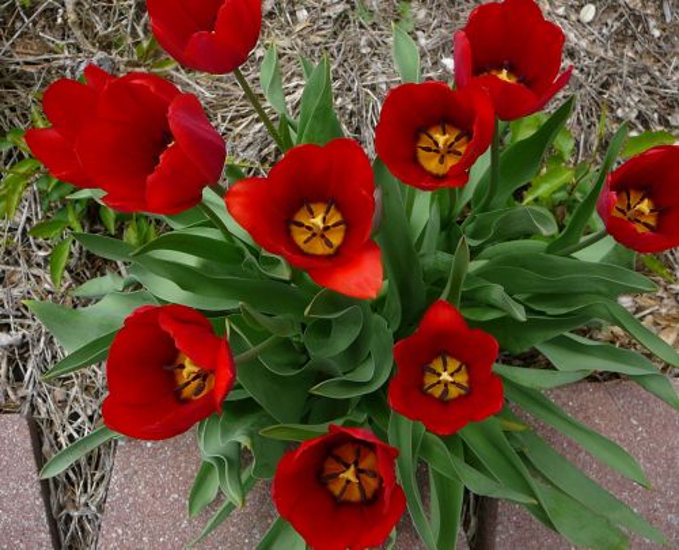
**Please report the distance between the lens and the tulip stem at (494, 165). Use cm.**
about 89.7 centimeters

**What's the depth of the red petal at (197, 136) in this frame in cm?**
about 74.9 centimeters

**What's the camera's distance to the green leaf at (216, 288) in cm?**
about 89.1 centimeters

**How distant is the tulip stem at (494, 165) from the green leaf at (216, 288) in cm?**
about 22.2 centimeters

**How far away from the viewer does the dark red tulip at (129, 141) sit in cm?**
about 79.1 centimeters

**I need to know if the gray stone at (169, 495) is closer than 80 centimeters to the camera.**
no

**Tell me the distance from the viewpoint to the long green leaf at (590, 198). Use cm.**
about 91.9 centimeters

